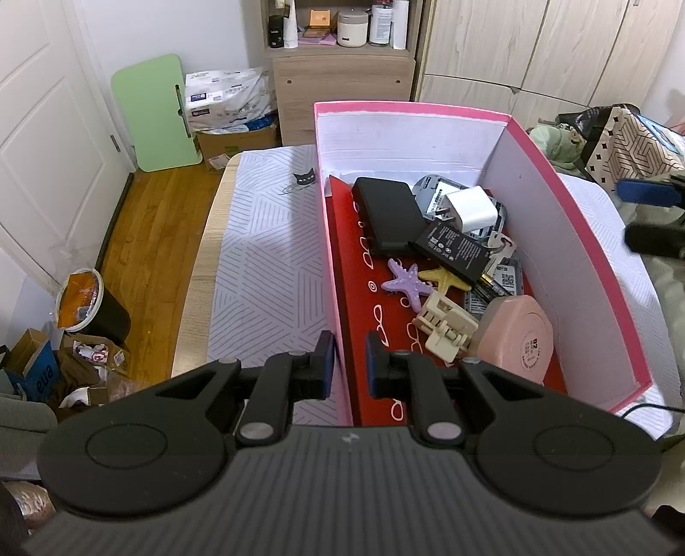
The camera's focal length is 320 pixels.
Please report the distance between the lens and the bin at x=86, y=308. Give it in m. Roughly is fine. Format: JSON
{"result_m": 0.74}

Which object has the greater depth, the black power bank at x=388, y=220 or the beige hair clip at x=445, y=327? Format: JSON
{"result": "black power bank"}

Please tell me the depth of the flat battery at x=454, y=250 as seen from the camera. Give it in m. Roughly is fine. Format: JSON
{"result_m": 0.27}

Find the depth of the pink box at x=570, y=201. Give it in m. Roughly is fine. Format: JSON
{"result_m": 0.22}

Find the distance between the spot at pixel x=328, y=414 and the camera. Give it in m. Roughly is fine. Format: JSON
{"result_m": 0.21}

What distance separates the white charger at x=471, y=210 from the camera in m? Roughly is fine. Format: JSON
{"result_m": 0.29}

The pink round case at x=518, y=338 is how far from the camera in m? Roughly is fine. Format: JSON
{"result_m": 0.19}

how far apart the bin at x=86, y=308 and the striped white cloth at x=266, y=265
Give it in m. Roughly is fine. Format: JSON
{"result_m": 0.88}

